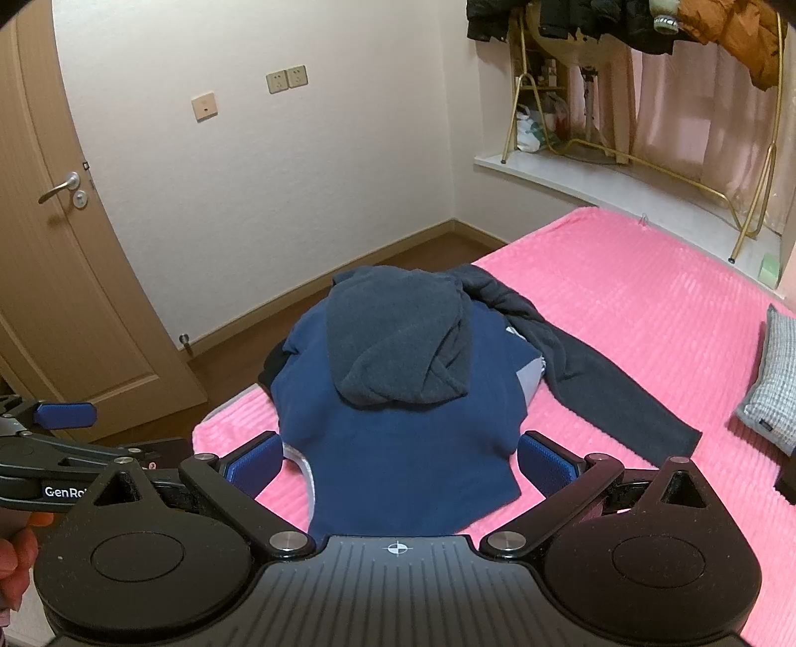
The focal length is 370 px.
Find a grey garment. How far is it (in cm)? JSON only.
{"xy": [396, 326], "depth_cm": 49.1}
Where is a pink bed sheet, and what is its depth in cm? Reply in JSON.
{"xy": [670, 313], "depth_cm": 67.2}
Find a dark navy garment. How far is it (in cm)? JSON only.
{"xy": [410, 470], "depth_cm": 45.1}
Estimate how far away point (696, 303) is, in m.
0.684
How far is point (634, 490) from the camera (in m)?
0.074
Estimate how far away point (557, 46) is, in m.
1.154
